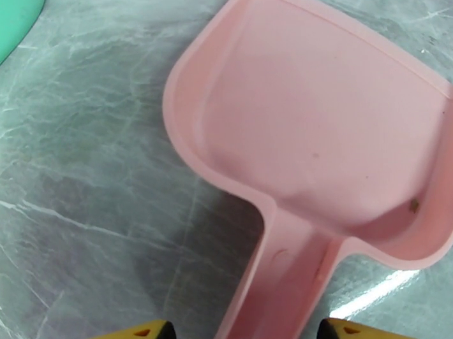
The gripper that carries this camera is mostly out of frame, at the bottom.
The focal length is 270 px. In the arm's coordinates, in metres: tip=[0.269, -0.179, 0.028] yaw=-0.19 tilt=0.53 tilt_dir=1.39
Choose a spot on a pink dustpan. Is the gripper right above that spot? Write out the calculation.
Pink dustpan: at (332, 128)
Going straight down, the gripper lands at: (255, 330)
Error right in the picture ≈ 0.037 m
Error up in the picture ≈ 0.083 m
Picture right, in the arm's axes = (cos(yaw), sin(yaw)) = (cos(-0.19), sin(-0.19)) = (0.982, -0.189)
Picture up, in the arm's axes = (-sin(yaw), cos(yaw)) = (0.189, 0.982)
Move = error right × picture right + error up × picture up = 0.037 × (0.982, -0.189) + 0.083 × (0.189, 0.982) = (0.052, 0.075) m
New position = tip + move = (0.269, -0.179) + (0.052, 0.075) = (0.321, -0.104) m
Distance to move = √(0.052² + 0.075²) = 0.091 m
Lined up (within 0.02 m)? 0.091 ≥ 0.02, so no
